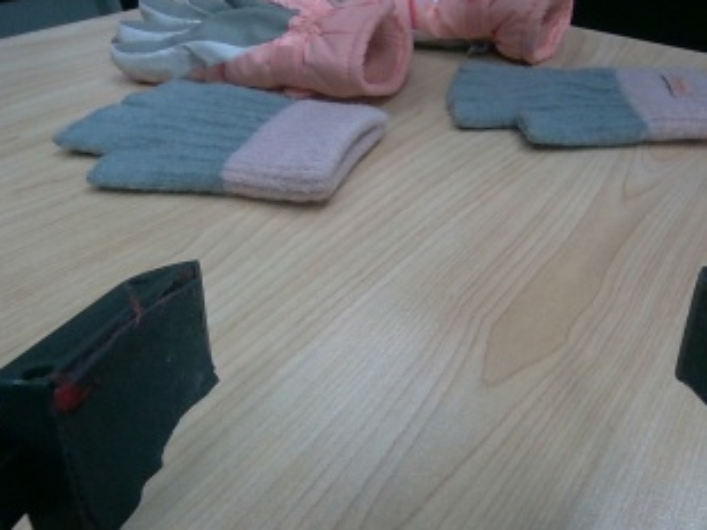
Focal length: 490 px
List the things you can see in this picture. Knitted gloves, padded gloves, a wooden table, gripper jaws
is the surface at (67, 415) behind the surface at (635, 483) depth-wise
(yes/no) No
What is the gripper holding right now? Nothing, it's empty
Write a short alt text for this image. Pink and grey gloves on a wooden table
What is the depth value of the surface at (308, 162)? 21.8 centimetres
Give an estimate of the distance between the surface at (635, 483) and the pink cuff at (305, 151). 17.6 centimetres
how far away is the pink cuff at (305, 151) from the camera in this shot 22.4 centimetres
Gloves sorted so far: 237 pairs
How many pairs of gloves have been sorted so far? So far, 237 pairs of gloves have been sorted.
